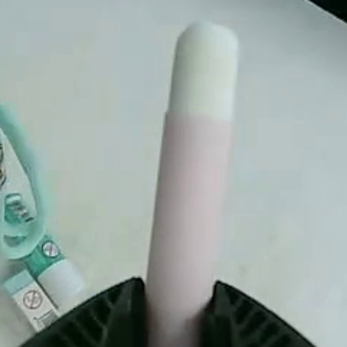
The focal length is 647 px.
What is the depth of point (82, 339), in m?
0.11
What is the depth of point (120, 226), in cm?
38.9
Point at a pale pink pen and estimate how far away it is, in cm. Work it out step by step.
Pixel: (189, 222)
Edges: (146, 278), (213, 285)
Size in the image = sqrt((213 - 146)^2 + (285 - 278)^2) = 67 px
Actual size ≈ 1.3 cm
Depth = focal length * actual size / size in the image = 647 * 1.3 / 67 = 12.6 cm
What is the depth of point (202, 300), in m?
0.13
